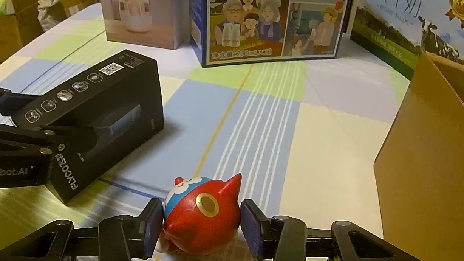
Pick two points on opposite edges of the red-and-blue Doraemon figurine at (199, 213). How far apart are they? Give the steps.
Physical size ≈ 3.9 cm
Edge pixels: (198, 255), (200, 177)
Size in the image = sqrt((200 - 198)^2 + (255 - 177)^2) = 78 px
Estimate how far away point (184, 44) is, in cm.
43.1
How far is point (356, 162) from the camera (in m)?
0.253
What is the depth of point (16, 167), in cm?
11.6
